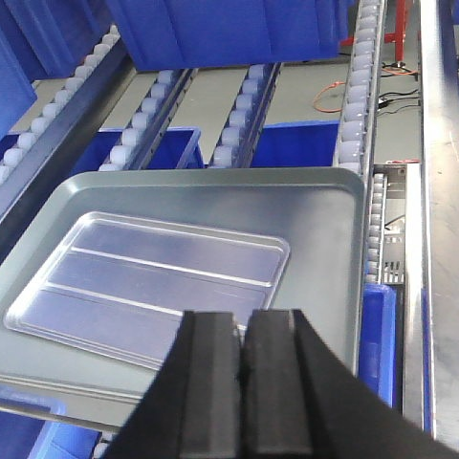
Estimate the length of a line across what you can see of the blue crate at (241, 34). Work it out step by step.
Real span ≈ 32.0 cm
Edge pixels: (121, 34), (346, 34)
Span in pixels = 346 − 121 = 225 px
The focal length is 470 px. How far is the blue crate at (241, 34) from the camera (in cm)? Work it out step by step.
Distance from the camera = focal length × real span / span in pixels = 470 × 32.0 / 225 = 66.8 cm
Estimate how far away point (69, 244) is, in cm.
49.1
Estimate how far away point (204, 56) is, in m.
0.68
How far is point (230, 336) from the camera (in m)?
0.10
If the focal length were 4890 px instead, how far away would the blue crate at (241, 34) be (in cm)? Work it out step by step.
Distance from the camera = focal length × real span / span in pixels = 4890 × 32.0 / 225 = 695.5 cm
